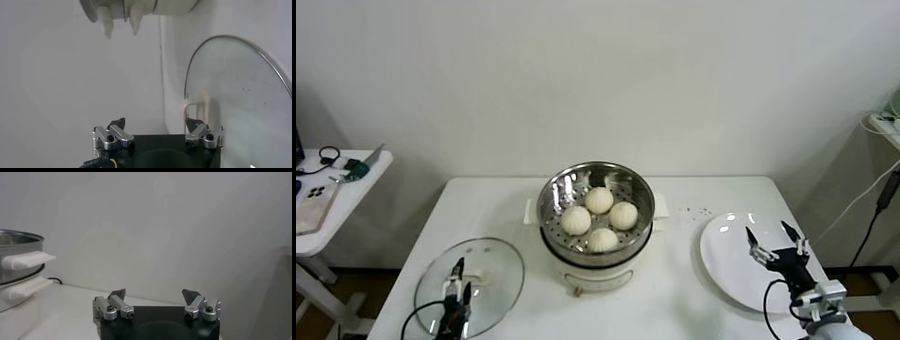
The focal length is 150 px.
**What is the Euclidean distance between the surface at (49, 249) and the steamer @ (20, 247)? Report lengths in cm. Number only.**
38.3

**What's the camera's distance to the steamer @ (20, 247)? Report lengths in cm. Number only.**
28.7

**Depth of the surface at (203, 206) from the viewer? Report lengths in cm. Number only.**
52.9

**Estimate the distance between the camera and the white tabletop @ (59, 308). Report lengths in cm. Number only.**
46.9

